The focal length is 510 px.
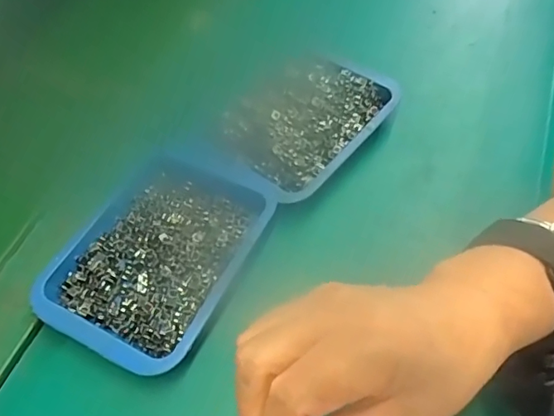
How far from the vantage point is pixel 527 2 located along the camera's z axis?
0.52m

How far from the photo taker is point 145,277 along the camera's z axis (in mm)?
355

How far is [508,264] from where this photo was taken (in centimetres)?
25.4

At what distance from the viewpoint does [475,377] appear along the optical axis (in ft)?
0.70

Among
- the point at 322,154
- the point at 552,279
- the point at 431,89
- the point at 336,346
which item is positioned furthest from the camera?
the point at 431,89

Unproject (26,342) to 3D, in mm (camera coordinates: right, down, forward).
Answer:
(-165, 88, 335)

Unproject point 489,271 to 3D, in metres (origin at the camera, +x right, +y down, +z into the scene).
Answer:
(0.102, 0.031, 0.251)

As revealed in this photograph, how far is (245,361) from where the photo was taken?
196mm

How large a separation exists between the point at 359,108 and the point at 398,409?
266 millimetres

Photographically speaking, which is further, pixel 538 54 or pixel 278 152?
pixel 538 54

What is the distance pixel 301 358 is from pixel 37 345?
0.727ft

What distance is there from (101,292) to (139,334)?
0.04 meters

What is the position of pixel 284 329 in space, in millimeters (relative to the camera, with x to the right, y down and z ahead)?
(3, 48, 204)

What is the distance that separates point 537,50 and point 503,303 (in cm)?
34.0

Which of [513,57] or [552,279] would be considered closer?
[552,279]

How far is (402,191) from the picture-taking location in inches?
15.70

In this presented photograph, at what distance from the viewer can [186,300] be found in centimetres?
34.5

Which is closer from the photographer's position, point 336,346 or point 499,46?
point 336,346

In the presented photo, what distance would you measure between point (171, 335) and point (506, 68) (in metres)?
0.37

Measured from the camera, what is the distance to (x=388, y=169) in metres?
0.41

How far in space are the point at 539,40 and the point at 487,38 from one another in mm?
46

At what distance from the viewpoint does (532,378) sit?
0.26 m

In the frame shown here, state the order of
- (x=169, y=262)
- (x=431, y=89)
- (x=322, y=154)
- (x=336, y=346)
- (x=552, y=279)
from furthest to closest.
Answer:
1. (x=431, y=89)
2. (x=322, y=154)
3. (x=169, y=262)
4. (x=552, y=279)
5. (x=336, y=346)
